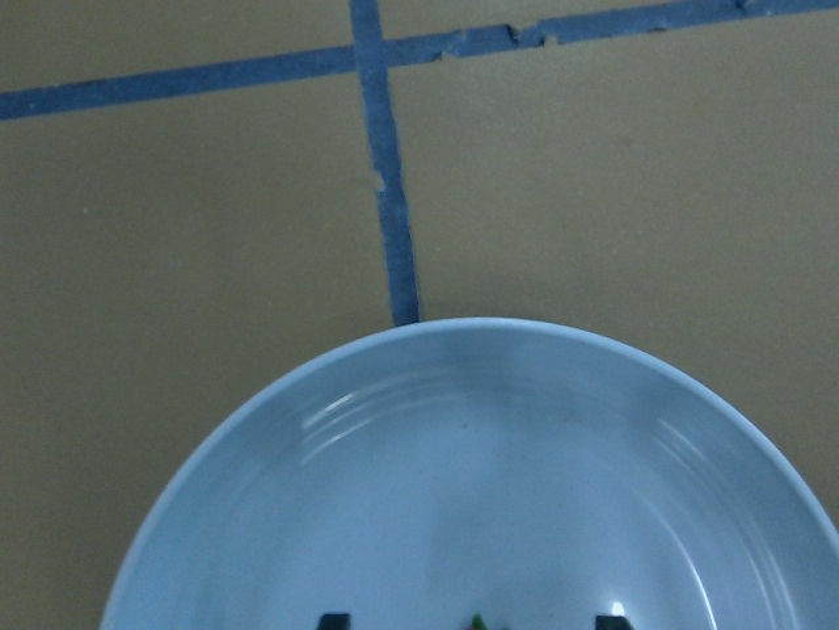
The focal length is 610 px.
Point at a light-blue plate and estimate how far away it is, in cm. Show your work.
Location: (460, 461)
Endpoints: (177, 474), (797, 474)
Size in the image = 797 - 177 = 620 px
Actual size ≈ 17.9 cm
Distance = focal length * actual size / size in the image = 610 * 17.9 / 620 = 17.6 cm
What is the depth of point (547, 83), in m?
0.202
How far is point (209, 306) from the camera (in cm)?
19.1
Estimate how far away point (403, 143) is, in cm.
19.9
